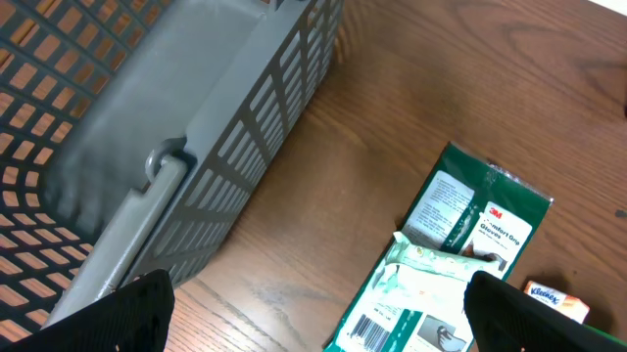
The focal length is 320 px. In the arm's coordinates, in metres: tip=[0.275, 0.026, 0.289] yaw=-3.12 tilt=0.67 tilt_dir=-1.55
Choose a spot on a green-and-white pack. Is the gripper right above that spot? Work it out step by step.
Green-and-white pack: at (477, 210)
Where the gripper would land: (313, 257)
Offset right in the image: about 0.196 m
Offset up in the image: about 0.056 m
Image right, in the arm's axes = (cos(yaw), sin(yaw)) = (cos(-3.12), sin(-3.12)) = (-1.000, -0.022)
Image up, in the arm's axes = (-sin(yaw), cos(yaw)) = (0.022, -1.000)
Move = offset right * image right + offset up * image up = 0.196 * (-1.000, -0.022) + 0.056 * (0.022, -1.000) = (-0.195, -0.060) m
Target = tip + move = (0.275, 0.026) + (-0.195, -0.060) = (0.080, -0.034) m
Length of the move = sqrt((-0.195)^2 + (-0.060)^2) = 0.204 m
Lined up (within 0.02 m)? 0.204 >= 0.02, so no
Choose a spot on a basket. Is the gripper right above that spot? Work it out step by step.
Basket: at (144, 132)
Where the gripper would land: (313, 257)
Offset right in the image: about -0.217 m
Offset up in the image: about 0.152 m
Image right, in the arm's axes = (cos(yaw), sin(yaw)) = (cos(-3.12), sin(-3.12)) = (-1.000, -0.022)
Image up, in the arm's axes = (-sin(yaw), cos(yaw)) = (0.022, -1.000)
Move = offset right * image right + offset up * image up = -0.217 * (-1.000, -0.022) + 0.152 * (0.022, -1.000) = (0.220, -0.147) m
Target = tip + move = (0.275, 0.026) + (0.220, -0.147) = (0.495, -0.121) m
Length of the move = sqrt(0.220^2 + (-0.147)^2) = 0.265 m
Lined up (within 0.02 m)? 0.265 >= 0.02, so no
